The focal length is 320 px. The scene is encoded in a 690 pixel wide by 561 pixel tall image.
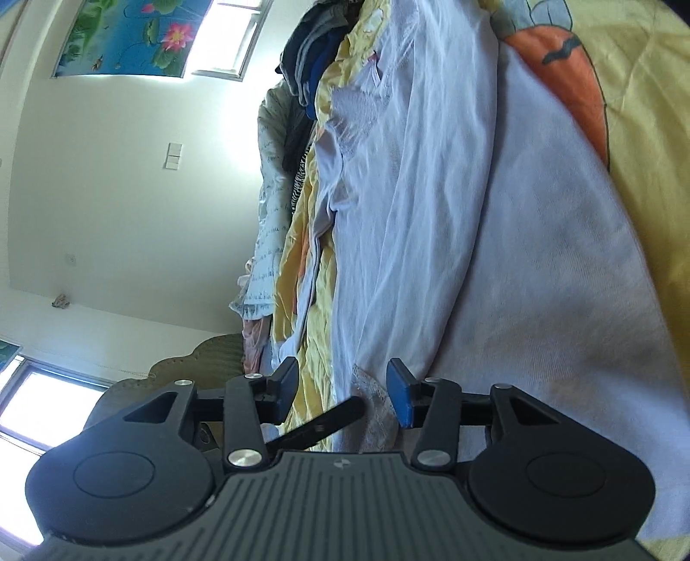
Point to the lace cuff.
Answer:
(371, 397)

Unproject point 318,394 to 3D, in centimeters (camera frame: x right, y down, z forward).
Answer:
(-2.8, 12.9, 38.1)

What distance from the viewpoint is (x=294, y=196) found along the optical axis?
0.92 m

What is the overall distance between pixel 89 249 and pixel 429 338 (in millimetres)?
2445

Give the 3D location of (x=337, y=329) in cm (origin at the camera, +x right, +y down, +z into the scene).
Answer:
(-0.4, 4.1, 32.8)

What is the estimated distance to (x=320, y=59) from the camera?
558 millimetres

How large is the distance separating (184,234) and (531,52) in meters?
2.16

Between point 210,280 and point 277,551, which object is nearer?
point 277,551

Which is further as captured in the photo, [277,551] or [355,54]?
[355,54]

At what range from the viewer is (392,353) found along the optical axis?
22.8cm

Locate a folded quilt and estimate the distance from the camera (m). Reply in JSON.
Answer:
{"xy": [267, 241], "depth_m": 0.999}

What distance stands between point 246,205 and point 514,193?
2.04 metres

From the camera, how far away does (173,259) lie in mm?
1976

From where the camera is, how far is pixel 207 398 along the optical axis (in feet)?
0.27

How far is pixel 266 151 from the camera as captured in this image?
1.00 metres

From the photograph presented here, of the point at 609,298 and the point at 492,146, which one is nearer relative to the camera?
the point at 609,298

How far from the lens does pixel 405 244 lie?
23.3 centimetres

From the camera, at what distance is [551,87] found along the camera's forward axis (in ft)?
0.36

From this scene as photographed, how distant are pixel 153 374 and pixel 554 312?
1.89 metres
